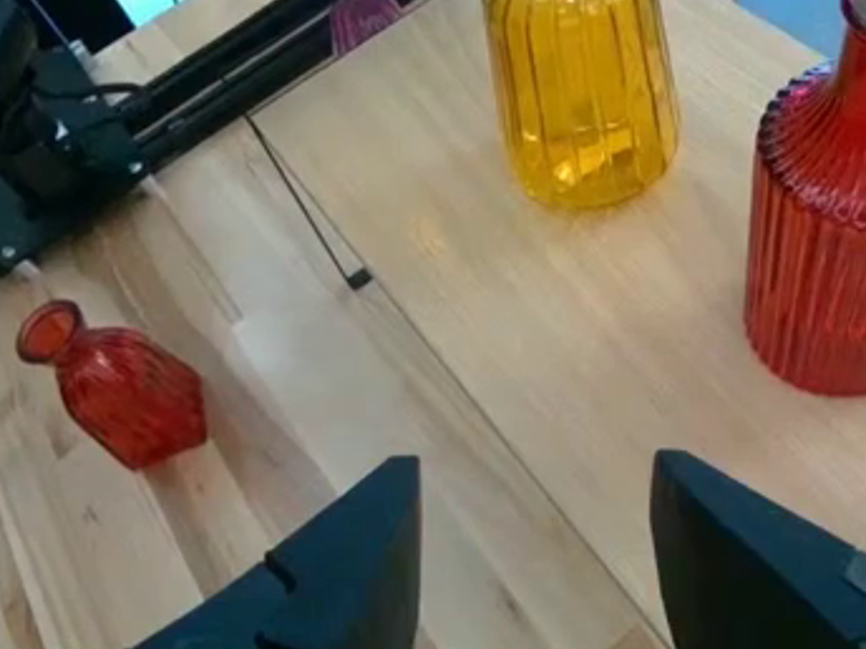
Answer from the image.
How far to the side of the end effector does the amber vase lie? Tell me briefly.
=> 2.8 cm to the right or so.
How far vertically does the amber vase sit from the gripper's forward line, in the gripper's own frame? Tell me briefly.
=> Jog 5.1 cm up.
